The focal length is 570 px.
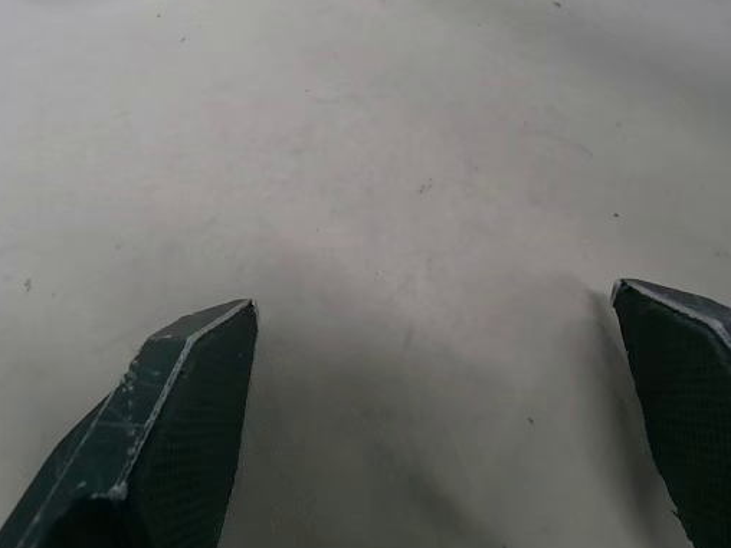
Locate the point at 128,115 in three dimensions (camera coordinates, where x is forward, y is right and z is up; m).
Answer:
(0.148, -0.061, 0.041)

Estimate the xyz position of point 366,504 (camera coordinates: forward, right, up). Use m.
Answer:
(0.087, 0.000, -0.035)

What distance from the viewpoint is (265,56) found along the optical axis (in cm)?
16.2

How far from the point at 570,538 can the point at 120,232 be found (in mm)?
105

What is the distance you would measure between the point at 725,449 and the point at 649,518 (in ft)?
0.073

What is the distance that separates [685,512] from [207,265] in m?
0.094

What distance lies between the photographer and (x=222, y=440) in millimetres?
82

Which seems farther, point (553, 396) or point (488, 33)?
point (488, 33)

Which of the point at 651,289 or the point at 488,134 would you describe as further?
the point at 488,134

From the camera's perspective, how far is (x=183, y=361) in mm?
71

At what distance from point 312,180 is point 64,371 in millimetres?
64

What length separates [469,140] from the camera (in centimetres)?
13.6

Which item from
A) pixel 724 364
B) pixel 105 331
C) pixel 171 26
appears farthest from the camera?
pixel 171 26

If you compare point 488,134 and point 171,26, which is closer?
point 488,134

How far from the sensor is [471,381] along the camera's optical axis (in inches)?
3.82

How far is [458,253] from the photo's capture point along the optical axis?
0.385ft

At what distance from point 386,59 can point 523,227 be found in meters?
0.069

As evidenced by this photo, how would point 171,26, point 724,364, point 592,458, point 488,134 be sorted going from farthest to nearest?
point 171,26 > point 488,134 > point 592,458 > point 724,364

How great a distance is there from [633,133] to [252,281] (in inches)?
3.80

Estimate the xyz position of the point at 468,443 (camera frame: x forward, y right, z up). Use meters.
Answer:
(0.091, 0.017, -0.027)

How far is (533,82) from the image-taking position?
14.8 centimetres

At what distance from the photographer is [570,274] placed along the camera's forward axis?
4.42 inches

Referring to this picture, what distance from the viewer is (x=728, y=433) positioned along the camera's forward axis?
6.6cm
